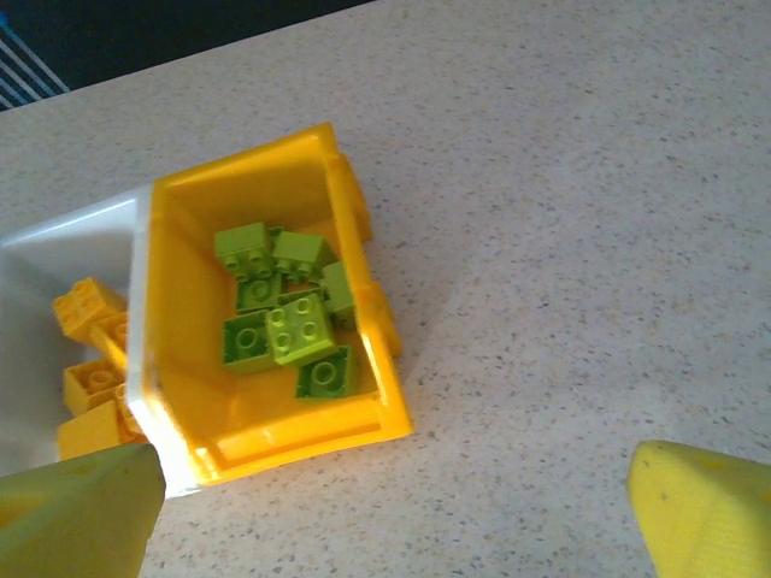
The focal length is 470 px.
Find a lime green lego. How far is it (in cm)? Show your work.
Pixel: (301, 340)
Opposite edges: (269, 343), (328, 321)
Apparent span = sqrt((328 - 269)^2 + (343 - 321)^2) = 63 px
Physical span ≈ 3.4 cm
Distance from the camera = focal length * physical span / apparent span = 470 * 3.4 / 63 = 25.4 cm
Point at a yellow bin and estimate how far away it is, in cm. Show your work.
Pixel: (221, 410)
Opposite edges: (213, 162), (288, 461)
Apparent span = sqrt((288 - 213)^2 + (461 - 162)^2) = 308 px
Physical span ≈ 18.1 cm
Distance from the camera = focal length * physical span / apparent span = 470 * 18.1 / 308 = 27.6 cm
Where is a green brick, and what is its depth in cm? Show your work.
Pixel: (242, 247)
Opposite edges: (240, 226), (248, 280)
Apparent span = sqrt((248 - 240)^2 + (280 - 226)^2) = 55 px
Physical span ≈ 3.5 cm
Distance from the camera = focal length * physical span / apparent span = 470 * 3.5 / 55 = 29.9 cm
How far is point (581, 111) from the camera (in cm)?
34.0
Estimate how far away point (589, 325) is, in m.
0.271
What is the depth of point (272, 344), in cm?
25.9
